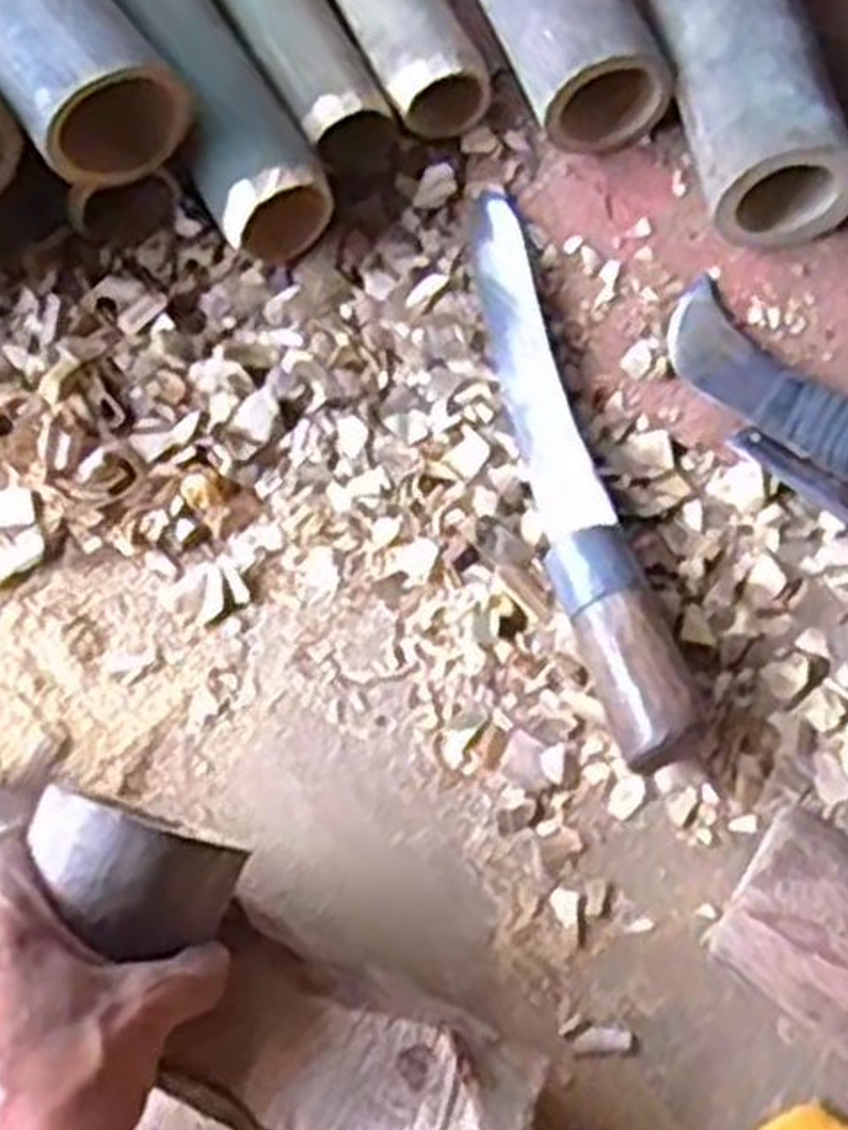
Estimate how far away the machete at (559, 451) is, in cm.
62.8
